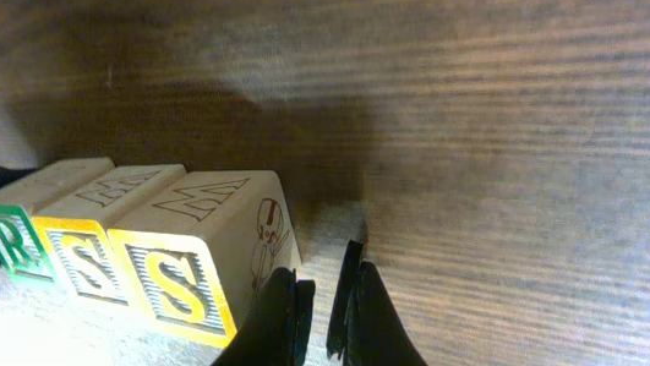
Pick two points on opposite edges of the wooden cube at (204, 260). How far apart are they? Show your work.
Actual span ≈ 4.3 cm
Endpoints: (127, 286), (293, 231)
Apparent span = sqrt((293 - 127)^2 + (286 - 231)^2) = 175 px
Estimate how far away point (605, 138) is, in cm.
6.9
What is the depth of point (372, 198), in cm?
9.4
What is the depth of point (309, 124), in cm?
9.4
